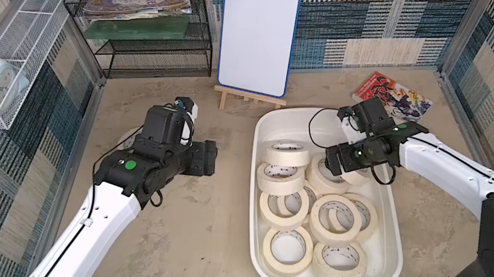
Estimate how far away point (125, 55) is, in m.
1.21
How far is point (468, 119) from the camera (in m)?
1.16
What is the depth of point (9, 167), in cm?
82.9
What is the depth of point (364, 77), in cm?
122.0
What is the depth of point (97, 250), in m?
0.45
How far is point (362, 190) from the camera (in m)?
0.94
